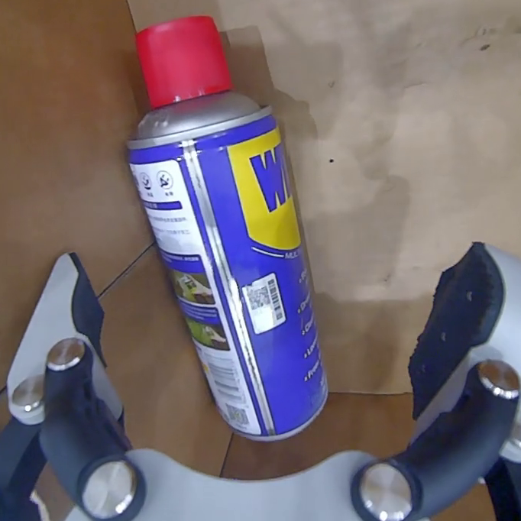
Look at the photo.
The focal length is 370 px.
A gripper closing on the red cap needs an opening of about 1.2 inches.
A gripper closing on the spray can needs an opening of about 2.3 inches.
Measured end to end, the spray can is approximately 7.5 inches.
